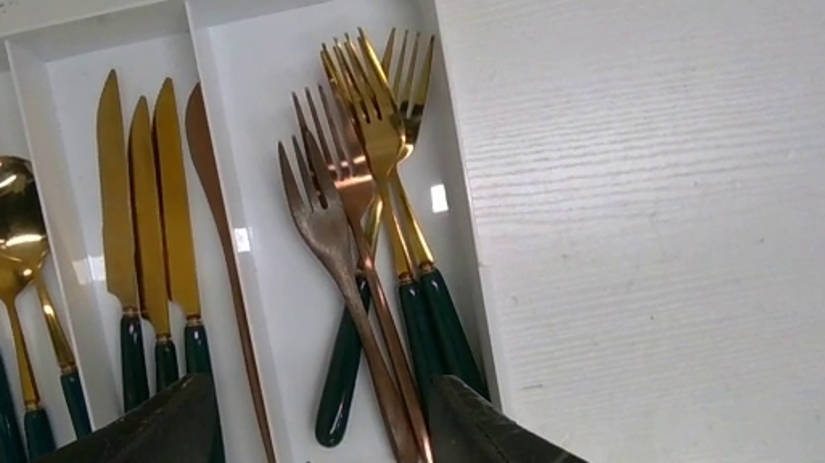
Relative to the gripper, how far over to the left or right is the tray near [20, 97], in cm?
Compared with the fingertips, the tray near [20, 97] sits off to the side by 13.6 cm to the left.
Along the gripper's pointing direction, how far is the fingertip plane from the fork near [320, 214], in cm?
The remaining forward travel before the fingers are even with the fork near [320, 214] is 13.7 cm.
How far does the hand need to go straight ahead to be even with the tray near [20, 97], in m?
In the gripper's forward direction, the gap from the tips to the tray near [20, 97] measures 0.171 m.
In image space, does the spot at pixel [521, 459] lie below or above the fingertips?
In the camera image, the spot at pixel [521, 459] is below the fingertips.
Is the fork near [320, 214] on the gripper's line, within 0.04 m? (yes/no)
No.
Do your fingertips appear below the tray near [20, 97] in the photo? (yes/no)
Yes.
